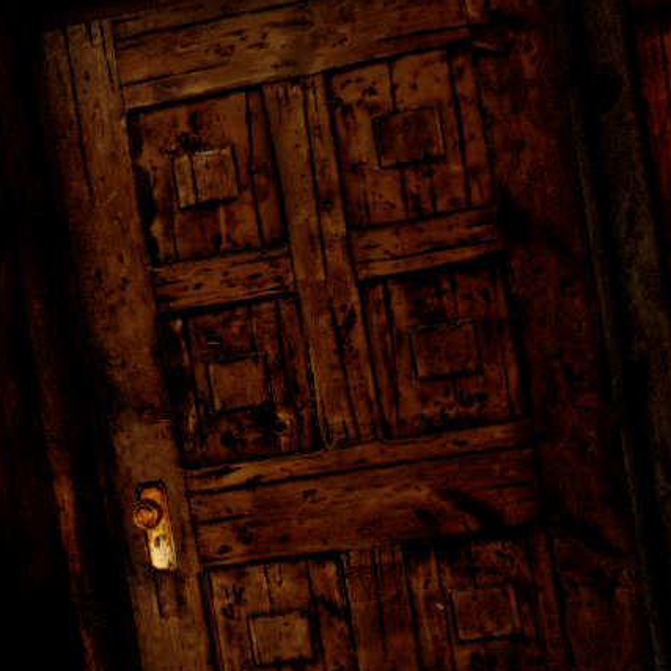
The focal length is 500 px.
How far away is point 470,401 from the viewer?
937mm

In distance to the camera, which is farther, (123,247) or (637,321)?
(123,247)

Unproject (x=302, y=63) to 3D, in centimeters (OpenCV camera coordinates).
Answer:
(-7, -50, 97)

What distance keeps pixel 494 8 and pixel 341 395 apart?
2.45ft

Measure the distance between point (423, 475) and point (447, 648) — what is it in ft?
1.07

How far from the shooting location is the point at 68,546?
2.52ft

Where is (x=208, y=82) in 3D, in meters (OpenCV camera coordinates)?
(-0.24, -0.47, 0.97)

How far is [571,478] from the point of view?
3.05 feet

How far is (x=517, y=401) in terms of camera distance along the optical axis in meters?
0.94

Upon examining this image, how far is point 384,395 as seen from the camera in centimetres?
94

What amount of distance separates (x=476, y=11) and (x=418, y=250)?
0.44m

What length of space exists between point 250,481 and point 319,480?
0.43ft

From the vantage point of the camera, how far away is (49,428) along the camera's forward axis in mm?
780

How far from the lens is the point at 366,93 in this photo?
970mm

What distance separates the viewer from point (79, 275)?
3.10 ft

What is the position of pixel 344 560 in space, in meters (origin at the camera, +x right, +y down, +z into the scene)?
(0.02, 0.42, 0.92)

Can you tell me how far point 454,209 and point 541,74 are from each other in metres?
0.28

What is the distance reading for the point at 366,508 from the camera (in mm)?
923

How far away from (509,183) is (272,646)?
3.17 feet

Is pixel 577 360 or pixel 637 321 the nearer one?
pixel 637 321
